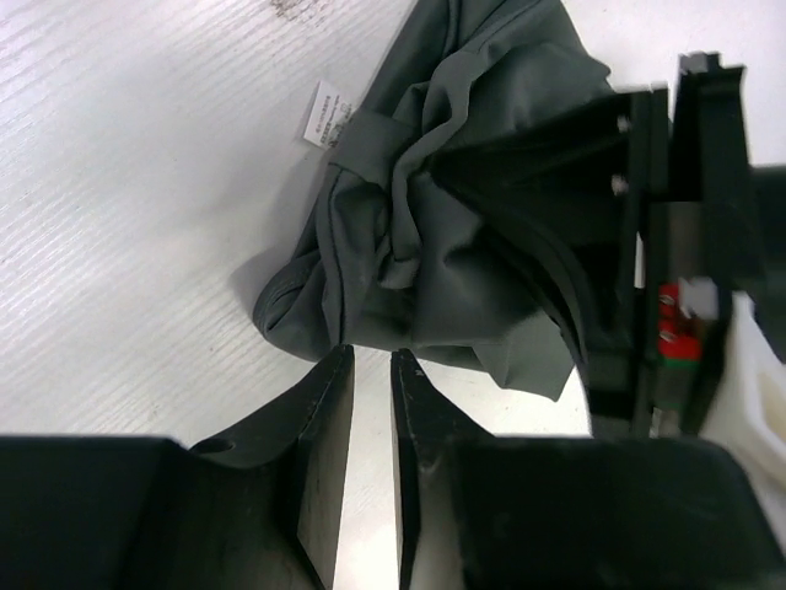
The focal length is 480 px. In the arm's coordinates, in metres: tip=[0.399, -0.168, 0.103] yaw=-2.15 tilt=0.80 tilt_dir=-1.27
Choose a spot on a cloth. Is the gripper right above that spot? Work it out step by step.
Cloth: at (388, 271)
Spot straight below the gripper: (292, 307)
Gap right in the image ~ 0.043 m
Gap up in the image ~ 0.011 m
Image right, in the arm's axes = (cos(yaw), sin(yaw)) = (cos(-2.15), sin(-2.15)) = (-0.547, -0.837)
Image up, in the arm's axes = (-sin(yaw), cos(yaw)) = (0.837, -0.547)
Move = gap right * image right + gap up * image up = 0.043 * (-0.547, -0.837) + 0.011 * (0.837, -0.547) = (-0.014, -0.042) m
New position = tip + move = (0.399, -0.168) + (-0.014, -0.042) = (0.385, -0.210) m
Length of the move = sqrt((-0.014)**2 + (-0.042)**2) = 0.044 m
Lined up (within 0.02 m)? 0.044 >= 0.02, so no
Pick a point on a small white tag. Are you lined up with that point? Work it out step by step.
Small white tag: at (332, 111)
Spot straight below the gripper: (292, 307)
Gap right in the image ~ 0.025 m
Gap up in the image ~ 0.077 m
Image right, in the arm's axes = (cos(yaw), sin(yaw)) = (cos(-2.15), sin(-2.15)) = (-0.547, -0.837)
Image up, in the arm's axes = (-sin(yaw), cos(yaw)) = (0.837, -0.547)
Move = gap right * image right + gap up * image up = 0.025 * (-0.547, -0.837) + 0.077 * (0.837, -0.547) = (0.051, -0.063) m
New position = tip + move = (0.399, -0.168) + (0.051, -0.063) = (0.450, -0.231) m
Length of the move = sqrt(0.051**2 + (-0.063)**2) = 0.081 m
Lined up (within 0.02 m)? 0.081 >= 0.02, so no
